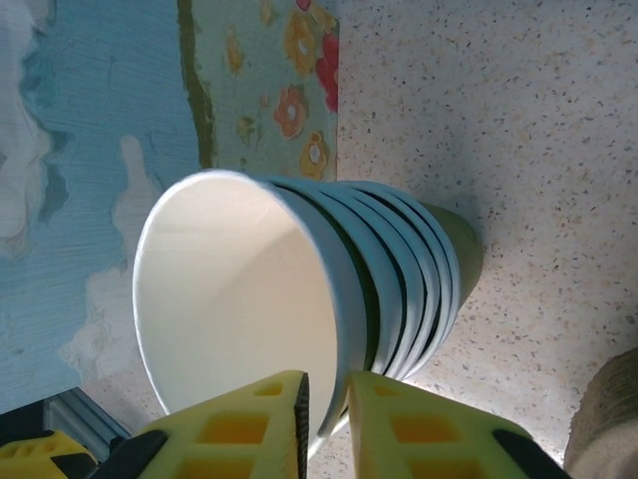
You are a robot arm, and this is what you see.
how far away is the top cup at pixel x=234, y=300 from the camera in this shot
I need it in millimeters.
It's about 147 millimeters away.

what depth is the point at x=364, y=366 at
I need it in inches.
About 3.7 inches from the camera.

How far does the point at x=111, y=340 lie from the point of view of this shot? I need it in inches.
The point at x=111, y=340 sits about 6.4 inches away.

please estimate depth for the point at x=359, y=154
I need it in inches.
Close to 11.5 inches.

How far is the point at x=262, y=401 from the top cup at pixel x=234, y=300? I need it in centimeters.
I get 7.8 centimeters.

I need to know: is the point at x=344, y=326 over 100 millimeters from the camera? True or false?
False

